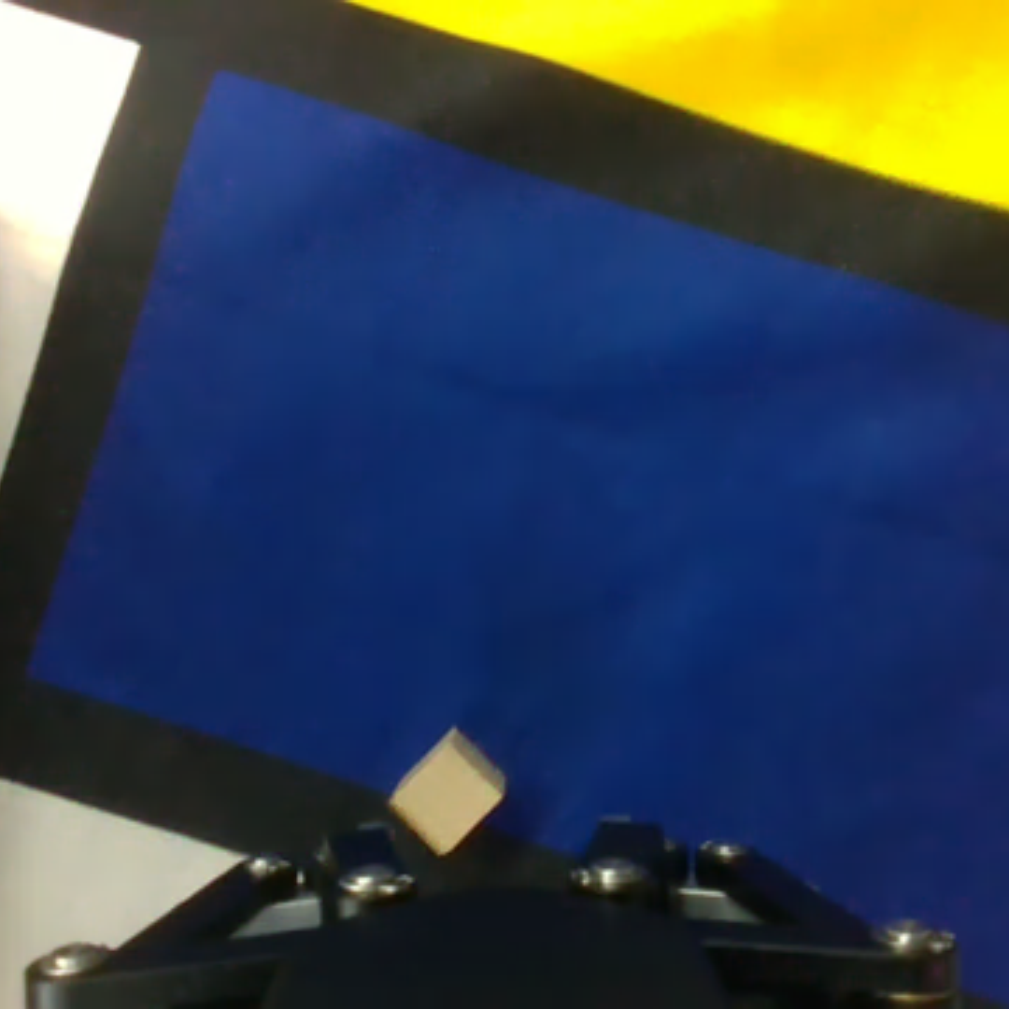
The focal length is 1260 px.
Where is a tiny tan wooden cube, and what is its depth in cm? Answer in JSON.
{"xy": [455, 786], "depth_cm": 30.1}
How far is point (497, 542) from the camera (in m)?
0.32
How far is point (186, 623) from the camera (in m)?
0.32
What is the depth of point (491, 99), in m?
0.32
